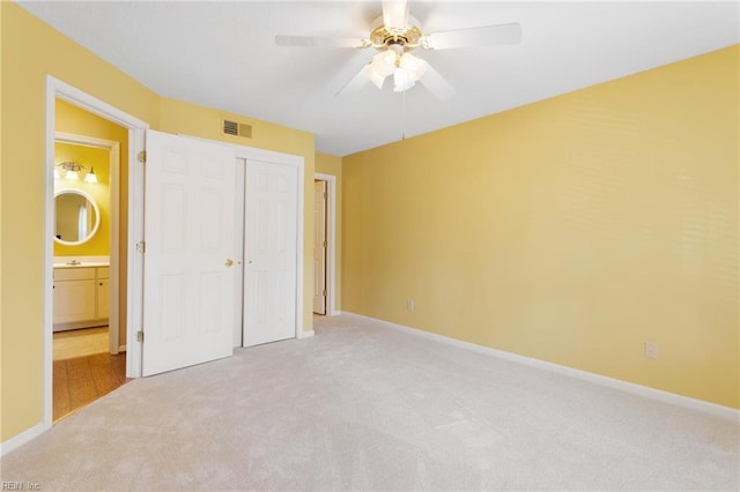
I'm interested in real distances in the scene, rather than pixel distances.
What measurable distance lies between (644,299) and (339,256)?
3.87m

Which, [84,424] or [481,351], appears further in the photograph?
[481,351]

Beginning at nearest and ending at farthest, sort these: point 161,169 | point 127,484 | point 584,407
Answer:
point 127,484
point 584,407
point 161,169

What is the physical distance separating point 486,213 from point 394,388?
80.6 inches

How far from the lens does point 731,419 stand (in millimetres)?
2320

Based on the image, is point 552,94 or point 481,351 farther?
point 481,351

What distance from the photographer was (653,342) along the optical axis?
265 cm

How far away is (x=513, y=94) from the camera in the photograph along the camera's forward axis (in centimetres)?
311

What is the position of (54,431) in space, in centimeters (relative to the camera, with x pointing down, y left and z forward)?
(112, 190, 211)

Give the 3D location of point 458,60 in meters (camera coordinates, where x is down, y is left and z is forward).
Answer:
(-1.34, -0.64, 2.52)

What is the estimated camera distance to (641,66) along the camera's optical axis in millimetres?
2611

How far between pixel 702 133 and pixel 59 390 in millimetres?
5099

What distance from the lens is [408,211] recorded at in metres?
4.54

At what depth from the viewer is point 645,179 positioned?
269 centimetres

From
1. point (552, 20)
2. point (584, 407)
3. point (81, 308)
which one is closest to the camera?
point (552, 20)

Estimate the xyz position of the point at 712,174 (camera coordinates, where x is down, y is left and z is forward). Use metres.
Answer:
(-0.49, -2.37, 2.42)

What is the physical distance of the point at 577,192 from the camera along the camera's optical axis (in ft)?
10.0

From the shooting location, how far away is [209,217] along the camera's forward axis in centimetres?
335

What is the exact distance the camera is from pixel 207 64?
2625 mm

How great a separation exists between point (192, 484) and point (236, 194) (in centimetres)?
278

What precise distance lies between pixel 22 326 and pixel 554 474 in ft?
9.86

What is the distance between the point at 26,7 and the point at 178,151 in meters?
1.29
